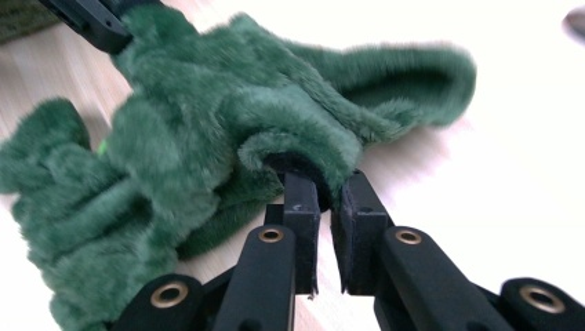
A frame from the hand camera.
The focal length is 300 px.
What's the z-distance of the point at (552, 175) from the camera (centimetres)? The depth is 20 centimeters.
Tell me how far into the scene the point at (562, 54) sits, measured from the camera. Report lengths in centimetres. About 25 centimeters from the camera.
The point at (189, 43) or the point at (25, 126): which one is nearer the camera? The point at (189, 43) sits closer.
Which is nearer in depth, the point at (261, 135) or the point at (211, 184)? The point at (261, 135) is closer.
Straight-line distance, the point at (261, 135) to the point at (25, 126) (centimetres)? Roughly 16 centimeters.
depth from camera for the point at (116, 145)
Report lengths in centimetres. 14 centimeters.
Estimate the distance that separates the point at (116, 145) and the point at (211, 184). Report lengths in centimetres. ~5 centimeters
